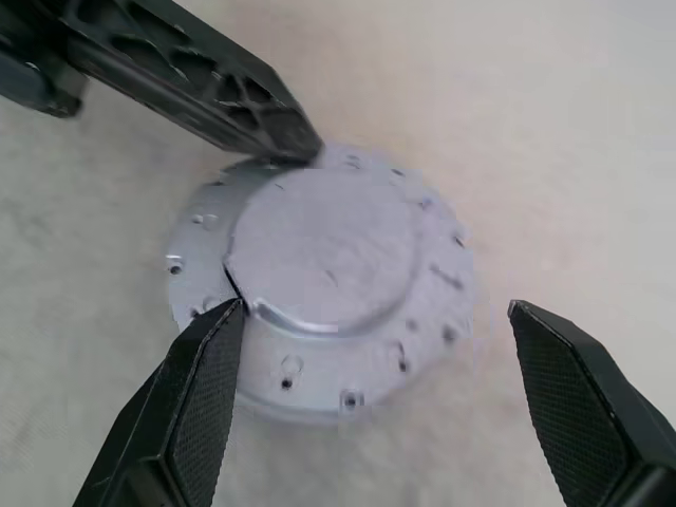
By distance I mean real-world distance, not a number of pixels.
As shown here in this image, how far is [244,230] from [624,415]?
90 mm

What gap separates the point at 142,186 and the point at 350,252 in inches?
3.04

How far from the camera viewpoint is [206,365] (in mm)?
77

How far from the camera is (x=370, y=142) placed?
0.17 meters

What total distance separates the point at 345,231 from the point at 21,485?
0.342ft

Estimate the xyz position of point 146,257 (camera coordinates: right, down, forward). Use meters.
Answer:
(-0.058, 0.002, 0.130)

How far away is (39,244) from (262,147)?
3.01 inches

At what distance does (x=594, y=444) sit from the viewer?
67mm

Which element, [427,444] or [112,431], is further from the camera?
[427,444]

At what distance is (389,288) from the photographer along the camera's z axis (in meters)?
0.11

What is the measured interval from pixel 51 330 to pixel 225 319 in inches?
2.56

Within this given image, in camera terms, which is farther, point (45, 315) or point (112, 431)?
point (45, 315)

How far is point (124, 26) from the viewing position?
0.10 m

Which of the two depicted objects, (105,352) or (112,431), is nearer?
(112,431)

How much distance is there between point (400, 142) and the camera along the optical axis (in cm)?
16.9

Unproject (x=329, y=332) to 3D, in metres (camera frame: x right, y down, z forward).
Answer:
(-0.001, 0.020, 0.103)

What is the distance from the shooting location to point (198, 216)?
119 millimetres

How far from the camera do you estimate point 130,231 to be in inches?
5.21

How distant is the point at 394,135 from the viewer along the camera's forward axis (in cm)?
17.0

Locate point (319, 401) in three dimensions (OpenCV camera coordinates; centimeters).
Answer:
(-0.3, 3.5, 9.6)

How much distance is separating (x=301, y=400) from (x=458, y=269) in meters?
0.06
